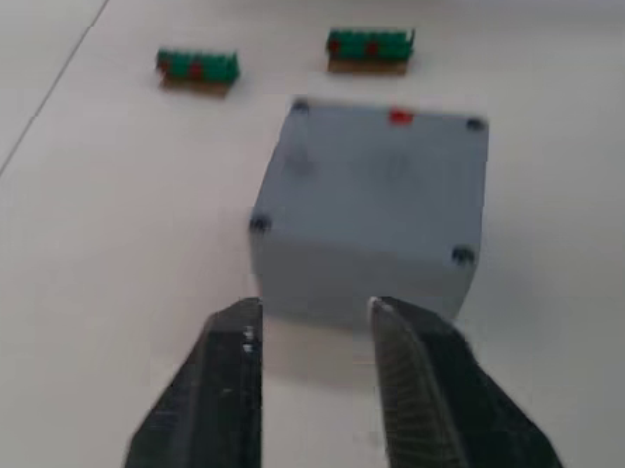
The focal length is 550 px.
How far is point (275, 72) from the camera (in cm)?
30.6
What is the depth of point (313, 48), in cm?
31.5
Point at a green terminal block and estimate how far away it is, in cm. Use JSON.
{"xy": [354, 49], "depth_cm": 29.5}
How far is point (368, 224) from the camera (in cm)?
17.3
